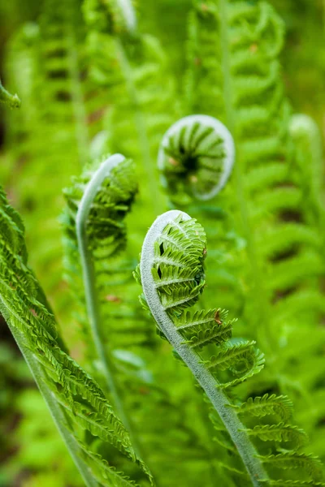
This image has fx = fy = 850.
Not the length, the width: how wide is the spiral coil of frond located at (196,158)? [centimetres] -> 3.9
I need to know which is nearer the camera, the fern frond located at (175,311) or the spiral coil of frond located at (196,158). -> fern frond
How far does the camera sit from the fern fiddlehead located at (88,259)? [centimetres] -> 41.6
